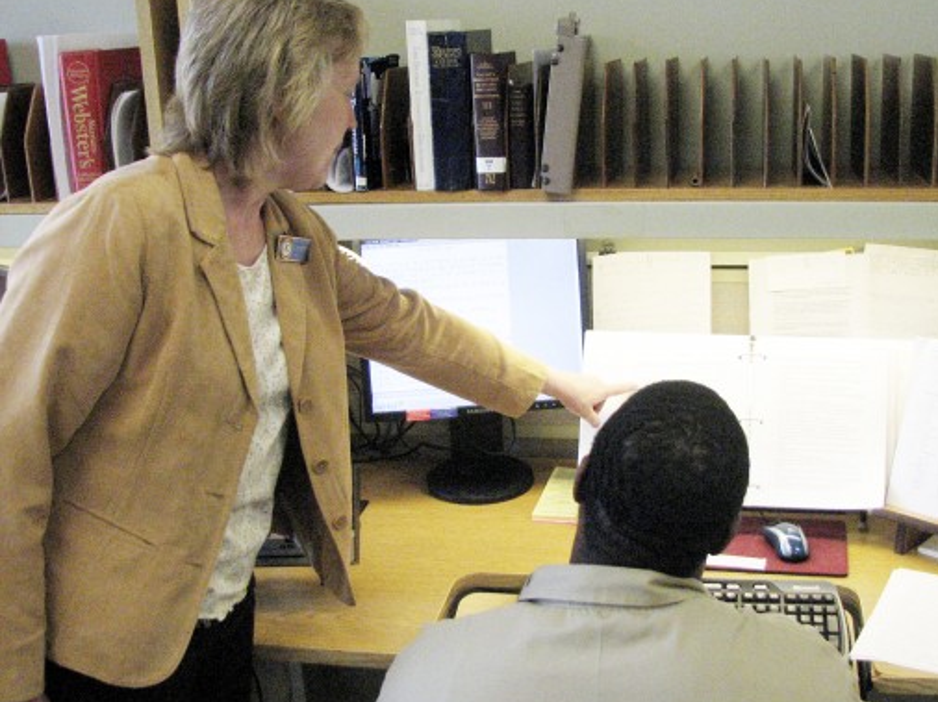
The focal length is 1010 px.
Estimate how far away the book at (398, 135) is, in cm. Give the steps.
Endpoints: (392, 67), (397, 189)
Real size: about 21.0 cm
Apparent size = sqrt((397 - 392)^2 + (189 - 67)^2) = 122 px
Depth = focal length * real size / apparent size = 1010 * 21.0 / 122 = 173.9 cm
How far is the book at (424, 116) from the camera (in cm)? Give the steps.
Endpoints: (432, 20), (432, 191)
Real size: about 28.6 cm
Apparent size = 191 - 20 = 171 px
Depth = focal length * real size / apparent size = 1010 * 28.6 / 171 = 168.9 cm
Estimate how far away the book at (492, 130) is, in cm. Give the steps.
Endpoints: (492, 53), (492, 191)
Real size: about 22.8 cm
Apparent size = 191 - 53 = 138 px
Depth = focal length * real size / apparent size = 1010 * 22.8 / 138 = 166.9 cm
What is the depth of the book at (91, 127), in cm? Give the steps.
Endpoints: (70, 50), (76, 191)
Real size: about 25.1 cm
Apparent size = sqrt((76 - 70)^2 + (191 - 50)^2) = 141 px
Depth = focal length * real size / apparent size = 1010 * 25.1 / 141 = 179.8 cm
